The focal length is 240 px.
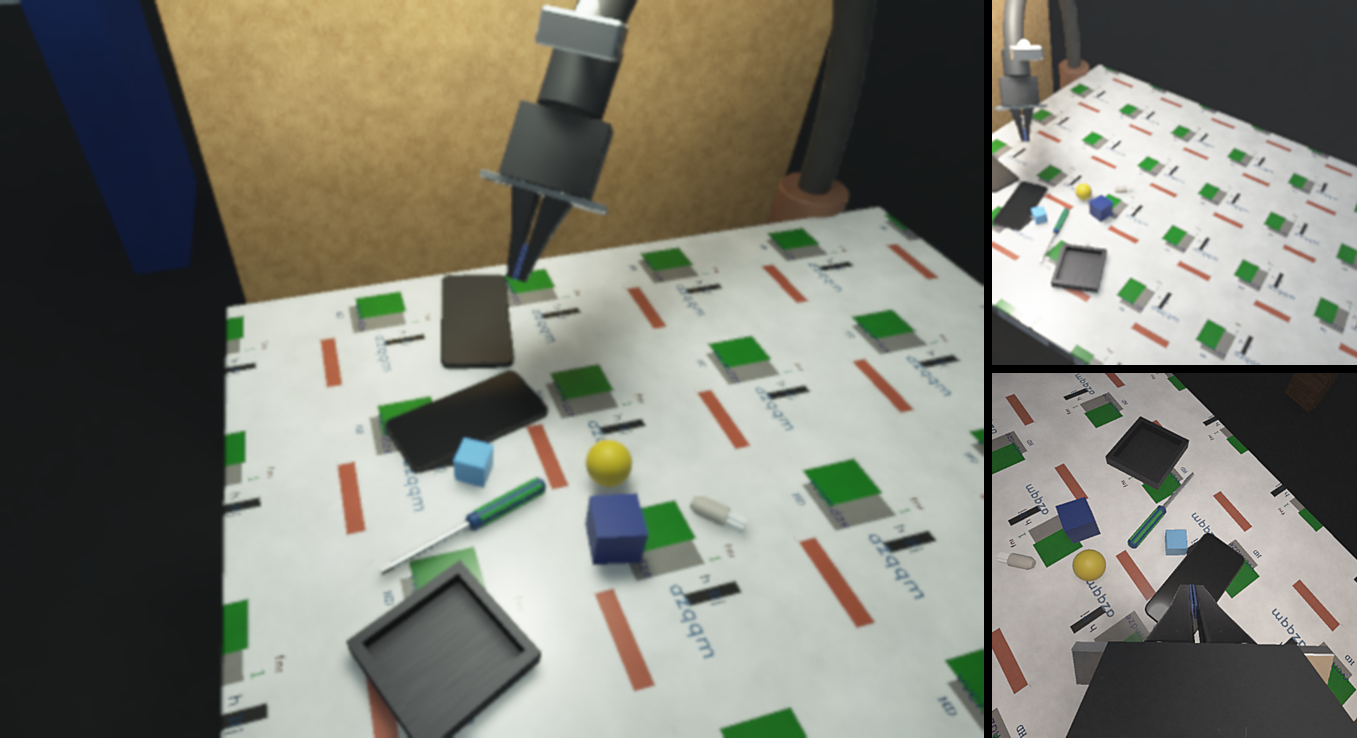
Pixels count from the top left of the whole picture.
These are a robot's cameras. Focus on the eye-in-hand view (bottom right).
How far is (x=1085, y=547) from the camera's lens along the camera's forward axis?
12.88 inches

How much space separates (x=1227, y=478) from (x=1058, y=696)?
373mm

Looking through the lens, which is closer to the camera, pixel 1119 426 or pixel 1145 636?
pixel 1145 636

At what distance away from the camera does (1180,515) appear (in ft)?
1.17

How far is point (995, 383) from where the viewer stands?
1.363 ft

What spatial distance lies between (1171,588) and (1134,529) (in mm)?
102

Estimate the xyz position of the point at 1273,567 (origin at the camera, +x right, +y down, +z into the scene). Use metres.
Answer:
(0.140, 0.017, 0.341)

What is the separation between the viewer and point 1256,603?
1.052 feet

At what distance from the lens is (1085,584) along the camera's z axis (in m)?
0.31

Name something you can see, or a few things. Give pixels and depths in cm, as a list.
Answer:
- tray (1147,452): 38.8 cm
- block (1176,542): 31.1 cm
- plug (1016,560): 29.9 cm
- screwdriver (1154,517): 33.3 cm
- phone (1199,569): 32.1 cm
- ball (1089,564): 28.0 cm

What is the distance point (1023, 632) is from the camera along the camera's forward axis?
28.5 centimetres

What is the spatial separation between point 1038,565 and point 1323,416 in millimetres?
1861

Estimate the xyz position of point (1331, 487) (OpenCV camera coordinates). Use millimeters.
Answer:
(861, -373, 1322)

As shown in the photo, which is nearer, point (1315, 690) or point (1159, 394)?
point (1315, 690)

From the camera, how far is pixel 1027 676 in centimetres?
26.9

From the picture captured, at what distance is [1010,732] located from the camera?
251 mm

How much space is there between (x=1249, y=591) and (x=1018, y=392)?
503mm
